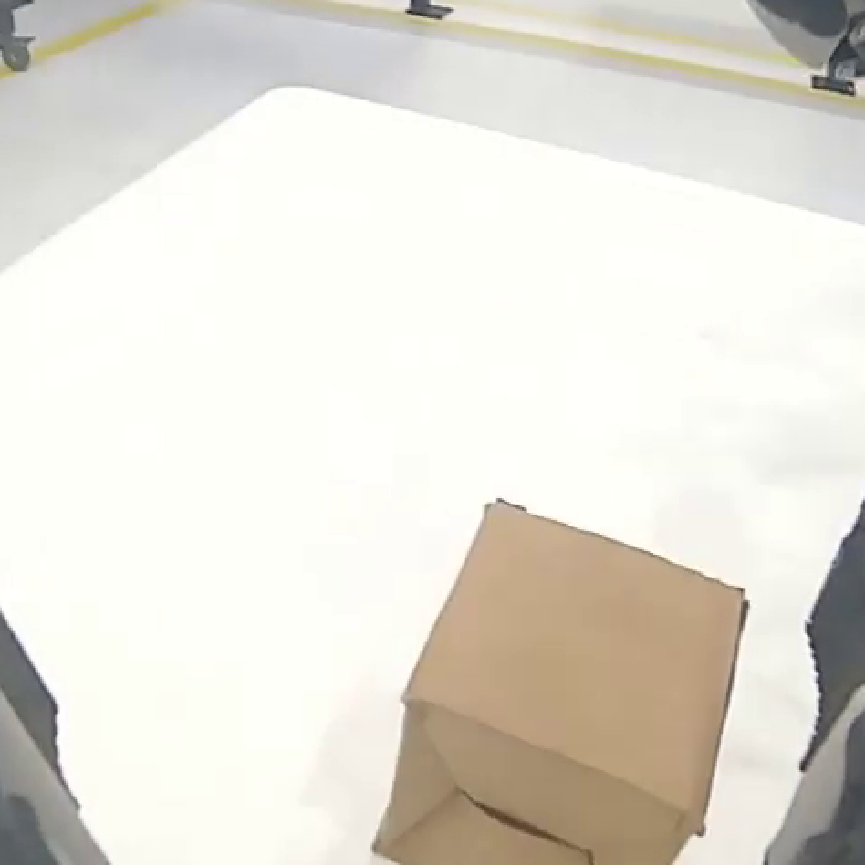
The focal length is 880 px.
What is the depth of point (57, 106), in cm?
222.3
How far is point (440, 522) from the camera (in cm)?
37.8
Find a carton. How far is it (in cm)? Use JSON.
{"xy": [566, 719], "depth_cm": 21.3}
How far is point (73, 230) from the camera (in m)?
0.527
